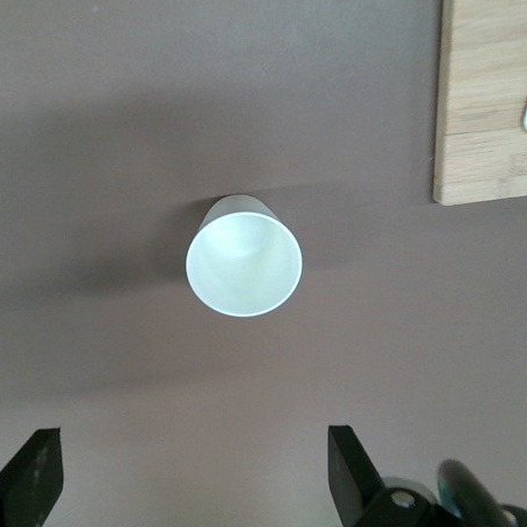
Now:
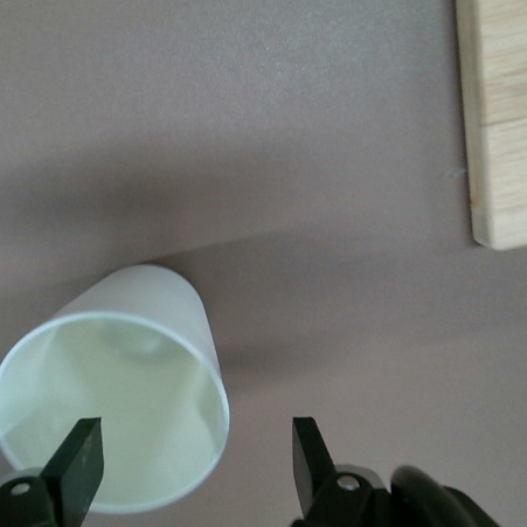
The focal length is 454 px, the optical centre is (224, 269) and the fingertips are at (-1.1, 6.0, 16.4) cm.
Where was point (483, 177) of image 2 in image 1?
[441, 163]
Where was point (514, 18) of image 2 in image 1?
[467, 79]
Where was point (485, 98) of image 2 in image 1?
[447, 120]
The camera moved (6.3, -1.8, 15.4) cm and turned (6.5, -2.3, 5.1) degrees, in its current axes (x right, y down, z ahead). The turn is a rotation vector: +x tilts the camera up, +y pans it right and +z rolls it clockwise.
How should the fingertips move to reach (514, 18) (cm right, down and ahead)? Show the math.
Same point in image 1: (467, 79)
Lens distortion: small
Without the rotation = (467, 79) rotated by (-6.5, 2.3, -5.1) degrees = (465, 113)
Shift in y = 113 - 18 = 95 px
Pixels from centre = 113 - 269 = -156 px
Depth = (focal length · move down - pixels from centre · move ahead) / shift = (454 · (-1.8) - (-156) · 15.4) / 95 = (-817.2 - (-2402.4)) / 95 = 1585.2 / 95 = 16.7 cm
Right of the camera ≈ 10.9 cm
Down from the camera ≈ -9.4 cm
Offset = (right, down, depth) - fingertips = (10.9, -9.4, 16.7) - (-1.1, 6.0, 16.4) = (12.0, -15.4, 0.3) cm
Would closing now pinch that exact spot? no
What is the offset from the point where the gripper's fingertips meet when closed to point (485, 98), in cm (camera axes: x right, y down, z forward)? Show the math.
Same point in image 1: (447, 120)
Lens distortion: small
Without the rotation = (447, 120) rotated by (-6.5, 2.3, -5.1) degrees = (451, 153)
Shift in y = 153 - 98 = 55 px
Pixels from centre = 153 - 269 = -116 px
Depth = (focal length · move down - pixels from centre · move ahead) / shift = (454 · (-1.8) - (-116) · 15.4) / 55 = (-817.2 - (-1786.4)) / 55 = 969.2 / 55 = 17.6 cm
Right of the camera ≈ 10.2 cm
Down from the camera ≈ -6.8 cm
Offset = (right, down, depth) - fingertips = (10.2, -6.8, 17.6) - (-1.1, 6.0, 16.4) = (11.3, -12.8, 1.2) cm
Would closing now pinch that exact spot? no
